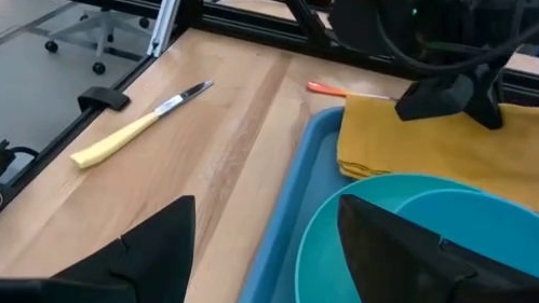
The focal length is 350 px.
Query: Is the yellow napkin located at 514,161 found on the right side of the jaws from the camera's view? Answer yes or no.
Result: Yes.
Query: How far left/right must the TCP travel to sit in line with the knife located at 86,157?
Result: 15.3 cm left.
Query: Question for the scene: gripper goes 30 cm ahead in its facing direction — is the knife located at 86,157 still beyond it? Answer yes or no.
Result: No.
